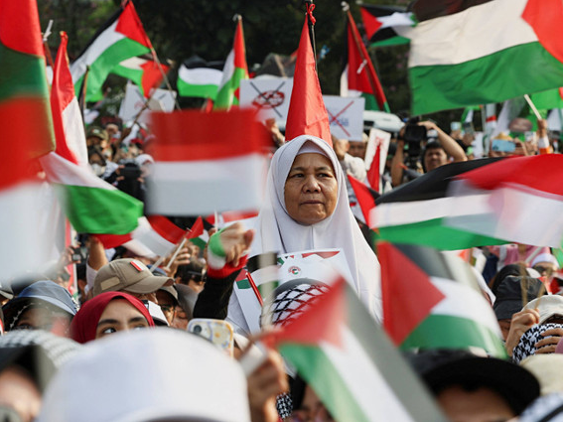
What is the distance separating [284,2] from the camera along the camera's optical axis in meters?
26.6

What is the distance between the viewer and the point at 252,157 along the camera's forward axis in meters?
3.39

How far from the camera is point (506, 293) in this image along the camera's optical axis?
17.3ft

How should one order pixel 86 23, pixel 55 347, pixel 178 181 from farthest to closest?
pixel 86 23
pixel 178 181
pixel 55 347

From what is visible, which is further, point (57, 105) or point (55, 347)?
point (57, 105)

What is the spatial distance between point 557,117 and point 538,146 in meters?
3.25

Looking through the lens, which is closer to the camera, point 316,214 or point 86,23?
point 316,214

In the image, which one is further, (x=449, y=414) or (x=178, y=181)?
(x=178, y=181)

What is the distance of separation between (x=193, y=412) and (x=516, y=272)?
14.4 ft

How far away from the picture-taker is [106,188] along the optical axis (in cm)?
464

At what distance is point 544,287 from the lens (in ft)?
16.1

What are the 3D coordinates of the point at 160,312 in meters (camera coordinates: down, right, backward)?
(0.44, -0.53, -4.21)

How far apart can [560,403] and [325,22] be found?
24367mm

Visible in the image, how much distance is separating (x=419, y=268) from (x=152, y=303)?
2140mm

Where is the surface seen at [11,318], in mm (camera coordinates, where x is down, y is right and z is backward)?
(466, -1175, -4206)

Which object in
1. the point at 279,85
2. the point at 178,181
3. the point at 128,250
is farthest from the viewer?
the point at 279,85

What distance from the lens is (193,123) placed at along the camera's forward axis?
3.47 m

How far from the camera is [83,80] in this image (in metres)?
8.58

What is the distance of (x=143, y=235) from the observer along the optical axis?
5510 millimetres

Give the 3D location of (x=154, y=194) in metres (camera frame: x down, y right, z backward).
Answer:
(-0.06, -0.46, -3.51)

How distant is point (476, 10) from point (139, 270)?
3.07m

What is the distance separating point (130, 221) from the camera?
4.76 m

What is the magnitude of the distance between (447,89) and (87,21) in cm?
2491
